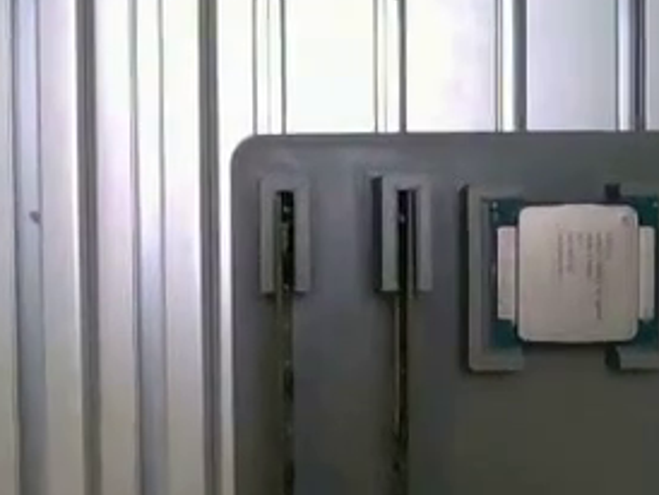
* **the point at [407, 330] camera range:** 302 mm
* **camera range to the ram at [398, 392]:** 304 mm
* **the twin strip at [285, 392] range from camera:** 301 mm
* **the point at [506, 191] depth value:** 300 mm
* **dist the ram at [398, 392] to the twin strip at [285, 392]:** 36 mm
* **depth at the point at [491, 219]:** 300 mm
